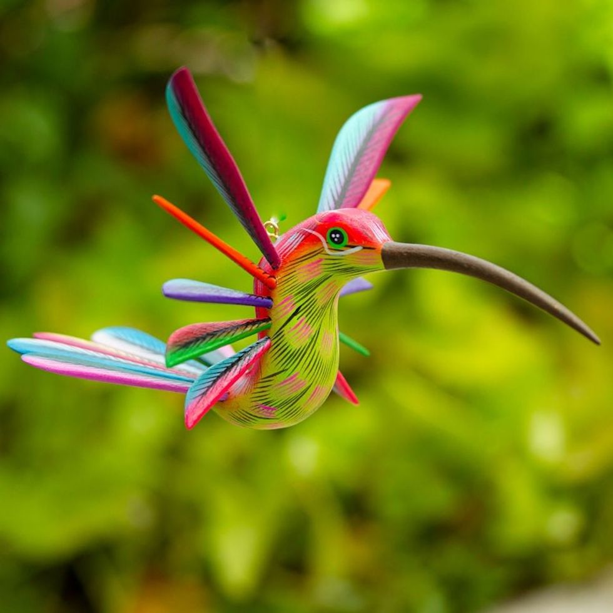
the wooden hummingbird figurine real width (millimeters): 140
the wooden hummingbird figurine distance to camera (millimeters): 381
